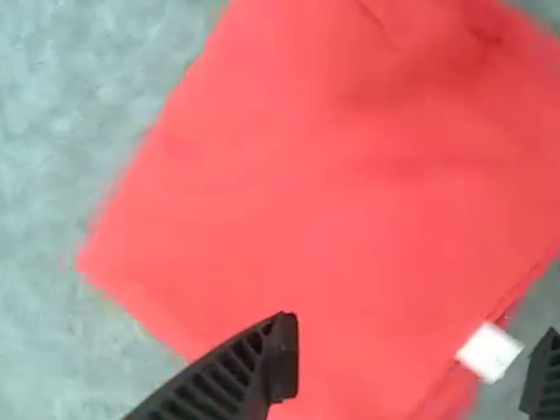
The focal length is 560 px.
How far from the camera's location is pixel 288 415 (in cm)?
22.6

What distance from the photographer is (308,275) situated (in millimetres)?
221

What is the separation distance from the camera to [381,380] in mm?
214

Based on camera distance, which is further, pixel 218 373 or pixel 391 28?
pixel 391 28

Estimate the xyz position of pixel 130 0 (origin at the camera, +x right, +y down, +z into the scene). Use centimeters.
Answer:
(-5.7, -8.1, 23.2)

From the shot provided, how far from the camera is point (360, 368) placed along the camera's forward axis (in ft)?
0.709

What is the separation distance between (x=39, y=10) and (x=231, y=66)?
0.082 metres

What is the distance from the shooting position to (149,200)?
236mm

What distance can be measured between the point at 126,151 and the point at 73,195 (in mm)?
30

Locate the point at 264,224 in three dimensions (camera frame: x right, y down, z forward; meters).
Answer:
(-0.006, 0.006, 0.225)

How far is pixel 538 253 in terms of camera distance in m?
0.200

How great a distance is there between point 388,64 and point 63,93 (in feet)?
0.429

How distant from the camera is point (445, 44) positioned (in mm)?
203

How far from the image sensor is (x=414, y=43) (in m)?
0.205

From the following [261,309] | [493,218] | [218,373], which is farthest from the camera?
[261,309]

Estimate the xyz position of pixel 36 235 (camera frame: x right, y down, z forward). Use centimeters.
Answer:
(-10.1, 1.1, 24.9)

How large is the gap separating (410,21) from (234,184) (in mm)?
90

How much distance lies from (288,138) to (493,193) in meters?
0.080

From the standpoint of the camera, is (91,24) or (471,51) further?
(91,24)

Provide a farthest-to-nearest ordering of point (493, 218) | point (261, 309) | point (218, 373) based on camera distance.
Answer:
point (261, 309)
point (493, 218)
point (218, 373)

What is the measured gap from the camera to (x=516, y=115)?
0.200 metres

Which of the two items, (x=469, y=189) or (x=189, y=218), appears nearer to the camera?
(x=469, y=189)

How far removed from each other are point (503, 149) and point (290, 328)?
119 millimetres
